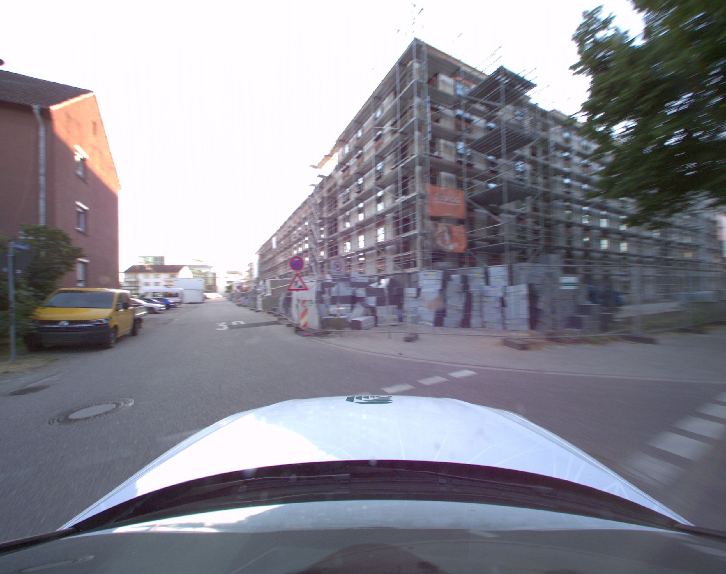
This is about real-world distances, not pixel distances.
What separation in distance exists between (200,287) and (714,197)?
77.9 meters

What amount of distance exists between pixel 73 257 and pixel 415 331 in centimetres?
1389

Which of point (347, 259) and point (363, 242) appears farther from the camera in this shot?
point (347, 259)

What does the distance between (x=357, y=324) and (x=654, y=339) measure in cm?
916

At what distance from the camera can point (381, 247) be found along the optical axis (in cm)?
1850

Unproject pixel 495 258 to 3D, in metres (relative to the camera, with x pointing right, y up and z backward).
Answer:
(7.85, 1.64, -16.64)

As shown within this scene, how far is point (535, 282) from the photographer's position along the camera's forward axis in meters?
12.0

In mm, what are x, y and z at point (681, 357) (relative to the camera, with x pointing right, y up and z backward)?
(6931, -1508, -6068)

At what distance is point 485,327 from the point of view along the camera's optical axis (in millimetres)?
13143

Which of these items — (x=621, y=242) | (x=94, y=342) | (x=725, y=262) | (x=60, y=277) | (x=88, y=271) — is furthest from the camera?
(x=725, y=262)

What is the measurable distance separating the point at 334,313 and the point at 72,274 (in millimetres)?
10696

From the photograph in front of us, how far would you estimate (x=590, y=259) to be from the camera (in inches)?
1004

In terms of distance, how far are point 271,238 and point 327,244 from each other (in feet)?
101

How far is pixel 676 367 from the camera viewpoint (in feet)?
17.5

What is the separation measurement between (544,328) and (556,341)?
5409 mm

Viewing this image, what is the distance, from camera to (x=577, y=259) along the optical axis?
24.4m

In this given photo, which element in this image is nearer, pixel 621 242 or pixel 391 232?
pixel 391 232

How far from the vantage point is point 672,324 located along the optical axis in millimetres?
9295

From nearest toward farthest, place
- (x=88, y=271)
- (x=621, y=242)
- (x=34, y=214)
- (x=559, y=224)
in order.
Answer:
(x=34, y=214)
(x=88, y=271)
(x=559, y=224)
(x=621, y=242)

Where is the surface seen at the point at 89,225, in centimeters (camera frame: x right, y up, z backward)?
(-1471, 328, -1536)

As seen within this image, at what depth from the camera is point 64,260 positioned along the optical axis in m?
11.0

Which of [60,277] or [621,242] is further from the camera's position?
[621,242]

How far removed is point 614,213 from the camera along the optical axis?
2664 cm
